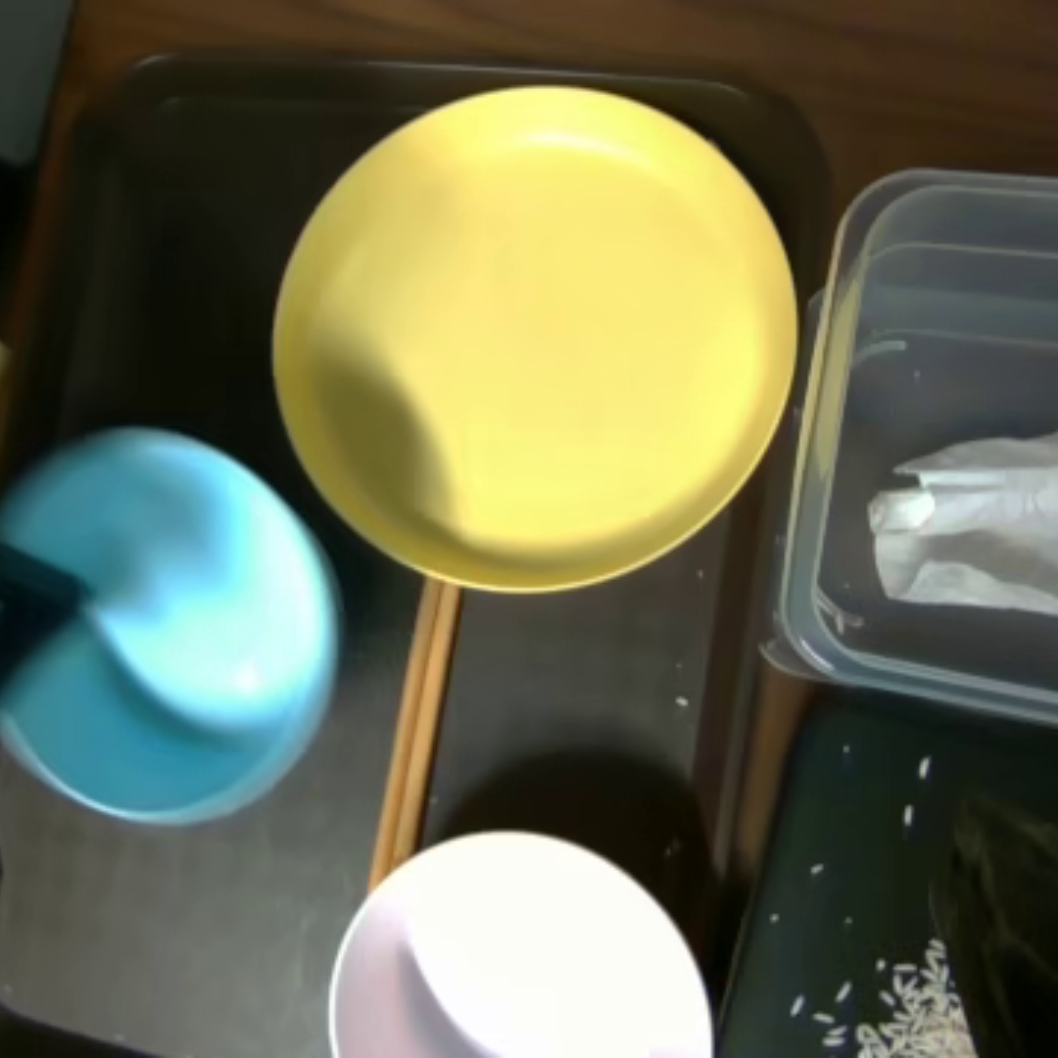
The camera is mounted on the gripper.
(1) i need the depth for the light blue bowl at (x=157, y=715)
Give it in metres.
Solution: 0.350
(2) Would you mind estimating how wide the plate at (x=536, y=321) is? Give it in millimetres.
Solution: 189
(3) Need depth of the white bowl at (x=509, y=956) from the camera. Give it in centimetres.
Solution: 33.8
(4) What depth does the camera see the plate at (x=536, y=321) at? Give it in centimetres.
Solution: 36.0
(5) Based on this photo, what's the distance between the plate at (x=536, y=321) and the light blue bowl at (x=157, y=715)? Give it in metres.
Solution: 0.203
